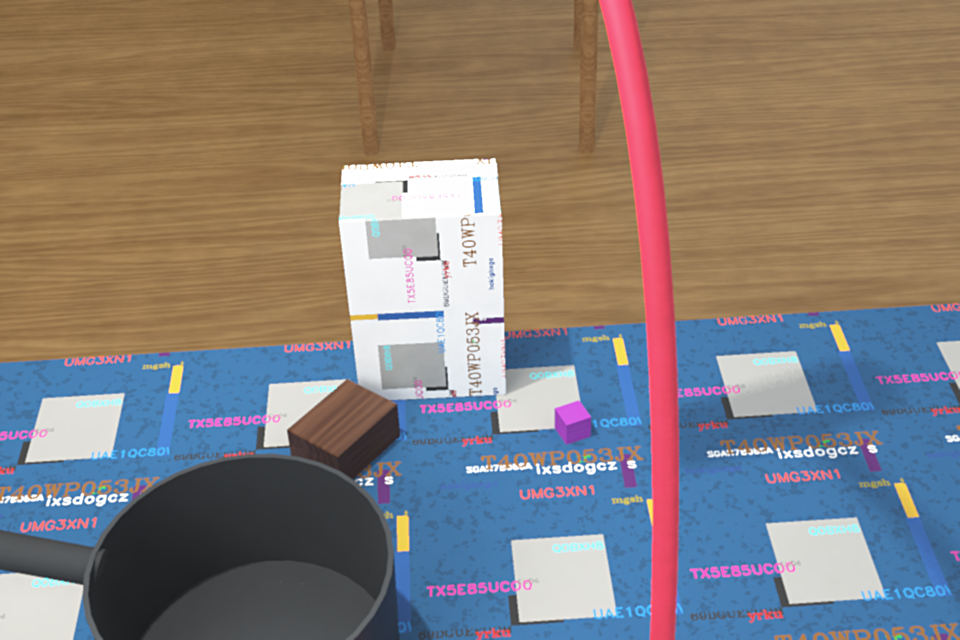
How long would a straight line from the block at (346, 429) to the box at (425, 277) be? 0.116 meters
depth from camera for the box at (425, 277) 0.912 meters
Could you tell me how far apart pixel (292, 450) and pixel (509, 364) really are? 0.180 meters
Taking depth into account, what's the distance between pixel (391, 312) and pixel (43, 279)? 1.361 meters
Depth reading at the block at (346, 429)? 0.914 meters
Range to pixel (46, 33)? 2.780 meters
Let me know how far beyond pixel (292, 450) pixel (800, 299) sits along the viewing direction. 1.112 meters
